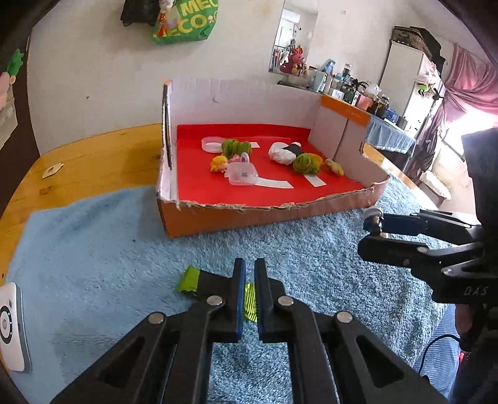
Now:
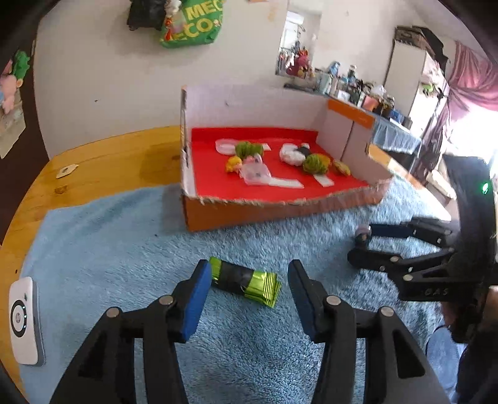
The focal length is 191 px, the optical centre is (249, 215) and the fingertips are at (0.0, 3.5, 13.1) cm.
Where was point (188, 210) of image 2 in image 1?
[164, 215]
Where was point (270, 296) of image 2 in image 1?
[253, 309]
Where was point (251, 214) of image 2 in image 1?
[233, 219]
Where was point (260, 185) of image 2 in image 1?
[246, 186]
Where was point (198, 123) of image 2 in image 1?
[184, 120]
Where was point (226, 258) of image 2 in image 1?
[207, 266]
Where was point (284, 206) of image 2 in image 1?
[270, 210]
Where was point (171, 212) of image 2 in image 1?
[151, 216]
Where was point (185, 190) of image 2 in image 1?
[161, 194]
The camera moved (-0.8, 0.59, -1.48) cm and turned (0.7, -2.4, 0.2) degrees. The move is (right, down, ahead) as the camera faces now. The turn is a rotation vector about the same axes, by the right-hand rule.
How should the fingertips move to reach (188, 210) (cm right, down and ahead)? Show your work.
In image 1: (164, 215)
Lens distortion: too large to triangulate
Depth ≈ 15.2 cm
Right of the camera ≈ -5.1 cm
Down from the camera ≈ -0.4 cm
From the fingertips = (right, down, depth) - fingertips = (-5.1, -0.4, 15.2) - (0.0, 3.5, 13.1) = (-5.1, -3.9, 2.1) cm
Would the fingertips close on that exact spot? no
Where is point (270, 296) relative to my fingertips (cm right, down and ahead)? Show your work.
In image 1: (253, 309)
Lens distortion: too large to triangulate
Depth ≈ 13.7 cm
Right of the camera ≈ 1.6 cm
Down from the camera ≈ 6.2 cm
From the fingertips = (right, down, depth) - fingertips = (1.6, 6.2, 13.7) - (0.0, 3.5, 13.1) = (1.6, 2.7, 0.6) cm
Would the fingertips close on that exact spot? no
